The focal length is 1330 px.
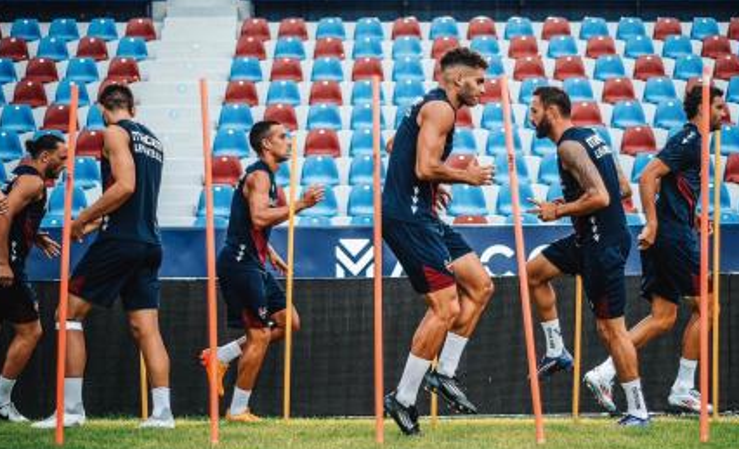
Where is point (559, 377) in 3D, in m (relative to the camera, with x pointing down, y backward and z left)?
(1.32, -11.49, -1.65)

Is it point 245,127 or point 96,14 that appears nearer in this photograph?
point 245,127

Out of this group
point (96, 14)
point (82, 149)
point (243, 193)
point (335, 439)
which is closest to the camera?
point (335, 439)

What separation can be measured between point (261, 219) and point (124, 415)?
7.58 feet

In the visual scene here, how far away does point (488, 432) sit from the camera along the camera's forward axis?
875cm

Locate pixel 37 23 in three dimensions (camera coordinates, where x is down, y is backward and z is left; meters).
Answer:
(-3.21, -21.36, 5.30)

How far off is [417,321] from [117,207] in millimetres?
3537

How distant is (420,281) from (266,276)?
100 inches

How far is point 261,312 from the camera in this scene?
407 inches

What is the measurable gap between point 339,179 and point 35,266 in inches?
166

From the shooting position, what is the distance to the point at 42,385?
11.3 metres

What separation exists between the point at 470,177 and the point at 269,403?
4.34 m

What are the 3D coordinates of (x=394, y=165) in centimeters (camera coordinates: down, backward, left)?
(-37, -841, -16)

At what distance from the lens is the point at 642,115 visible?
18.6 meters

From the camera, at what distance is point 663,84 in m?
19.4

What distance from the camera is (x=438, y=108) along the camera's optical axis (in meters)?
8.12

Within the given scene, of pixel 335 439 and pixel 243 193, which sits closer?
pixel 335 439

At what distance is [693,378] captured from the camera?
1021 centimetres

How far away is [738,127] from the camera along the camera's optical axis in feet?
60.9

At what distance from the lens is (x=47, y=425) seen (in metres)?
9.52

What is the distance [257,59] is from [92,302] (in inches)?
444

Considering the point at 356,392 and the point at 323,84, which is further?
the point at 323,84

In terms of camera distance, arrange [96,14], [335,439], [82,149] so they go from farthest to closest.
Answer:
[96,14], [82,149], [335,439]
